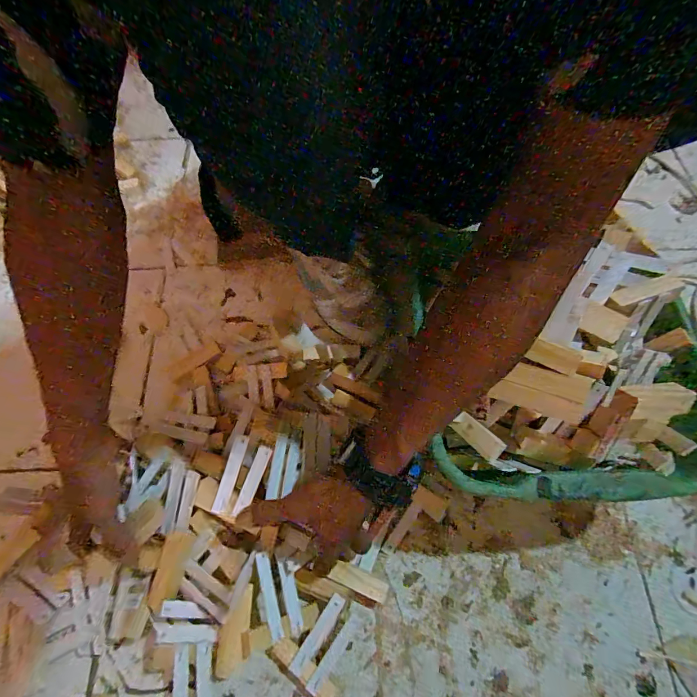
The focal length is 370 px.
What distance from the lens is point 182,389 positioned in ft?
1.609

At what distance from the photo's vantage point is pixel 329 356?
499 millimetres

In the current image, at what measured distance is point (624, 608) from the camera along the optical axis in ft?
1.323

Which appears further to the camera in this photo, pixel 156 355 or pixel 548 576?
pixel 156 355

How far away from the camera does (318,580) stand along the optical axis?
1.304ft

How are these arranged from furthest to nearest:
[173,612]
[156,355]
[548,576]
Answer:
[156,355]
[548,576]
[173,612]

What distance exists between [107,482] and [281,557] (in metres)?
0.204

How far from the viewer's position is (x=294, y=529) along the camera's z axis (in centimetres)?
41.1

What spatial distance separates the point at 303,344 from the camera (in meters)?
0.506

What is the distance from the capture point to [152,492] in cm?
40.5

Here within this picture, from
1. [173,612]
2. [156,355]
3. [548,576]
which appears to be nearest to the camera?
[173,612]

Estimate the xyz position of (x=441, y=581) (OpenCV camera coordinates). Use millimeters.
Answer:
(104, 261, 417)

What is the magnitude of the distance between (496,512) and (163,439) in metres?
0.401

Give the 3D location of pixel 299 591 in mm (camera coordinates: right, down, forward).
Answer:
(-51, 255, 390)

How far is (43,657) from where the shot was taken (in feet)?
1.275

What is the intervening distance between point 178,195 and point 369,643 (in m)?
0.701

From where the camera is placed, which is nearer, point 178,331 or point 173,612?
point 173,612

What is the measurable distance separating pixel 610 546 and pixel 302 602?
35.5 cm

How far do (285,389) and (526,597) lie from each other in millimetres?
362

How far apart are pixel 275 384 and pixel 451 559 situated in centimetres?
29.2

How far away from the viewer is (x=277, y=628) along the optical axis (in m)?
0.371

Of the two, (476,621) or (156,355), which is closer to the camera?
(476,621)

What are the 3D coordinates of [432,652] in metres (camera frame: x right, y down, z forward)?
(0.088, 0.322, 0.393)
